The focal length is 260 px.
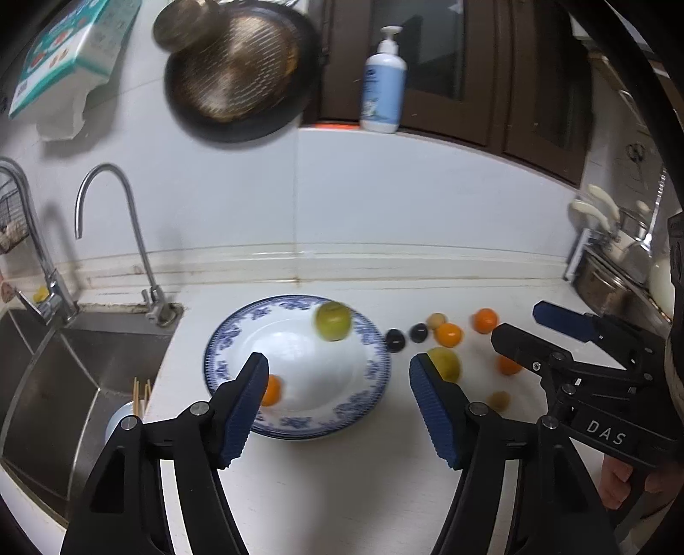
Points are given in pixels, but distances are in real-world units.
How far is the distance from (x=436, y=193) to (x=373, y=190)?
0.11 metres

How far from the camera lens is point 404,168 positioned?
37.0 centimetres

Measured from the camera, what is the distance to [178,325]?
33.2 cm

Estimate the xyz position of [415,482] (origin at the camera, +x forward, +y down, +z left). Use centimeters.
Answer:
(18.8, 17.9, -7.1)

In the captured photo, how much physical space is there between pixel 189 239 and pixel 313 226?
0.704 feet

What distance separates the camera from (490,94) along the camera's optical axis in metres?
0.34

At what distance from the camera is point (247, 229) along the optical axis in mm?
396

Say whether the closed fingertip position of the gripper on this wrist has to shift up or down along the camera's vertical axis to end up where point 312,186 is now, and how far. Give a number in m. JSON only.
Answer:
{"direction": "up", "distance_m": 0.190}

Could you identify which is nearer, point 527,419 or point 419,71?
point 527,419

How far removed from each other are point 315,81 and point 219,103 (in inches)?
5.03

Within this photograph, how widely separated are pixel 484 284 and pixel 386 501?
449mm

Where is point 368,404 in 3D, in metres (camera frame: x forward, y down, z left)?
(0.249, 0.116, -0.030)

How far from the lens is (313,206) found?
0.39 meters

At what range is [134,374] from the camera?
0.36 m

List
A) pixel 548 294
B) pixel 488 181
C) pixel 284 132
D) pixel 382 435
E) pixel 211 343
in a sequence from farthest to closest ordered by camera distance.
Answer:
pixel 548 294 → pixel 488 181 → pixel 284 132 → pixel 211 343 → pixel 382 435

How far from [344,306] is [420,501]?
9.57 inches

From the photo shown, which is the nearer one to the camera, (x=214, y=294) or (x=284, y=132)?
(x=284, y=132)

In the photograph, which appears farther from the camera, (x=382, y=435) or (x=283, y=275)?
(x=283, y=275)

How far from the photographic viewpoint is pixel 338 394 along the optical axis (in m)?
0.26

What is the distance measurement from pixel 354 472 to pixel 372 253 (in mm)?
345

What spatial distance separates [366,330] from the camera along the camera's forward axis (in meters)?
0.34

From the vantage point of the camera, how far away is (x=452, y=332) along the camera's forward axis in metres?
0.33

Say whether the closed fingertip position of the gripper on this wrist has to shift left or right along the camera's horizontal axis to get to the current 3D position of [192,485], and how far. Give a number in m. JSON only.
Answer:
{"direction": "left", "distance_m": 0.037}

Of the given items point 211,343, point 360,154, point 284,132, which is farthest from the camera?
point 360,154

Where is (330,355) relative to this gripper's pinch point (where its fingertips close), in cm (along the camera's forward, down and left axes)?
(18.2, 4.5, 1.0)

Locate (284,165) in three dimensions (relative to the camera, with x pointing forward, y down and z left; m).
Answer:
(0.346, -0.182, 0.078)

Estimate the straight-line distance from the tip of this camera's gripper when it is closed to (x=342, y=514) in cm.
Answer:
15.9
